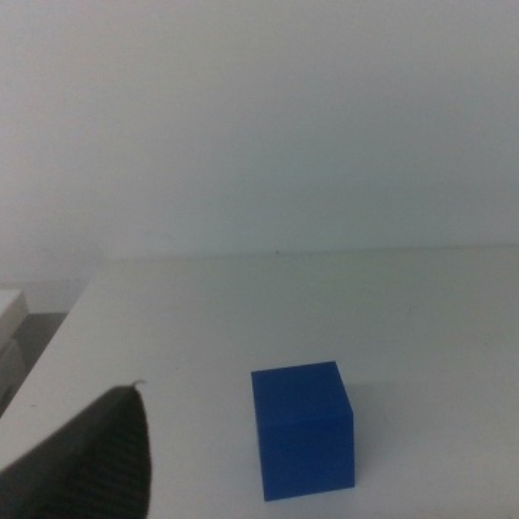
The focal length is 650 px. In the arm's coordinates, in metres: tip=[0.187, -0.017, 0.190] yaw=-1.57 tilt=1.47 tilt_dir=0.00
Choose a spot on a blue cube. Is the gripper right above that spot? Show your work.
Blue cube: pixel (304, 427)
Where the gripper would land: below the image
Gap right in the image ≈ -0.012 m
Gap up in the image ≈ 0.163 m
Image right, in the arm's axes = (cos(yaw), sin(yaw)) = (cos(-1.57), sin(-1.57)) = (0.001, -1.000)
Image up, in the arm's axes = (-sin(yaw), cos(yaw)) = (1.000, 0.001)
Move = gap right × image right + gap up × image up = -0.012 × (0.001, -1.000) + 0.163 × (1.000, 0.001) = (0.163, 0.012) m
Goal = tip + move = (0.187, -0.017) + (0.163, 0.012) = (0.350, -0.005) m
Length of the move = √(0.163² + 0.012²) = 0.163 m
Lined up (within 0.02 m)? 0.163 ≥ 0.02, so no
